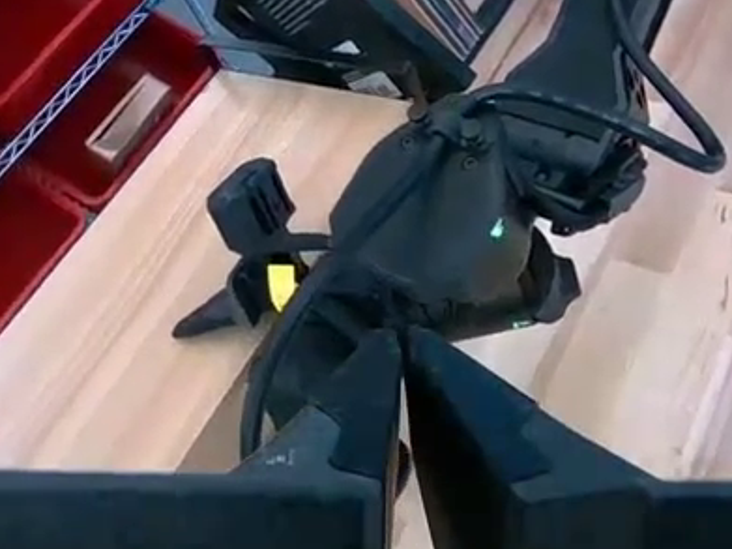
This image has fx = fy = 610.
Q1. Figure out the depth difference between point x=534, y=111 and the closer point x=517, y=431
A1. 7.7 inches.

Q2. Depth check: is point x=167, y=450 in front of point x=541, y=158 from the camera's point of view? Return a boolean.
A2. False

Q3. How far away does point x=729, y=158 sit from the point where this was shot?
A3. 18.9 inches.

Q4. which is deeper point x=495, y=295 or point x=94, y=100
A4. Point x=94, y=100.

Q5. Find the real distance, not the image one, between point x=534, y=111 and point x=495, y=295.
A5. 3.2 inches.

